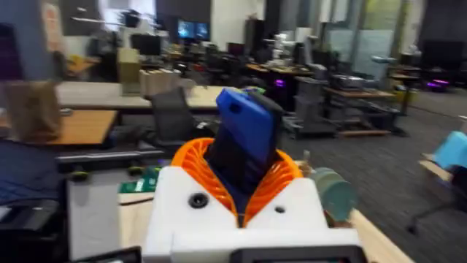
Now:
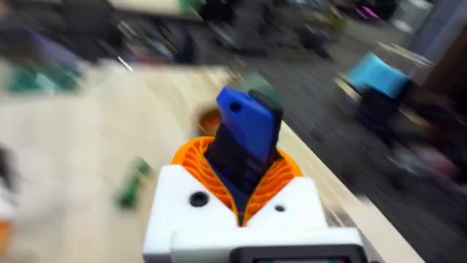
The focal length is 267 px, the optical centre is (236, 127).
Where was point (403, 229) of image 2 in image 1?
out of view
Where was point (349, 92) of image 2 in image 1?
[438, 172]
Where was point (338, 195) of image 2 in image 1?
out of view
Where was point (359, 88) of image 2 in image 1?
[447, 168]
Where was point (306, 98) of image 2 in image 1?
[385, 180]
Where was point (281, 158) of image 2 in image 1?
on the gripper
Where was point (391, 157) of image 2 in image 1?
out of view
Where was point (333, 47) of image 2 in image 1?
[407, 122]
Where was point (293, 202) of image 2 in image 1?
on the gripper
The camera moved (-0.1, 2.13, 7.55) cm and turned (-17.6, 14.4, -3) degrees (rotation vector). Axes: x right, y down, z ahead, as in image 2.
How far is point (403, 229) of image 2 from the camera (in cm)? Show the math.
Match in image 1: out of view, so can't triangulate
Depth by eye ~ 180.2 cm
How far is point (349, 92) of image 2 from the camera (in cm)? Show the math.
Match in image 1: (438, 172)
Lens distortion: small
Without the rotation = (438, 172) rotated by (17.6, -14.4, 3) degrees = (346, 96)
Shift in y = 96 - 92 = 4 px, too small to triangulate
Depth by eye ~ 299.2 cm
